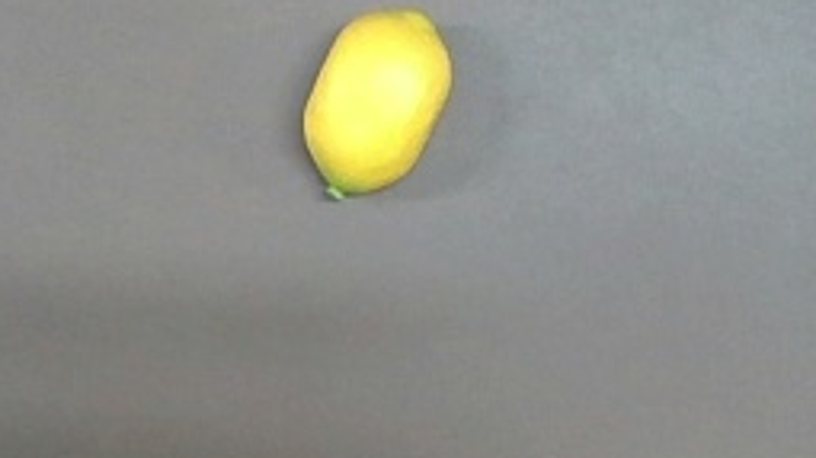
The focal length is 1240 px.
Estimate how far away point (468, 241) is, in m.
0.61
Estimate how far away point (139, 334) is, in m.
0.62
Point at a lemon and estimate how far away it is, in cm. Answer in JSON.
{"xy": [385, 78], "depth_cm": 53.5}
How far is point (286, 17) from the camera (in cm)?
60.1
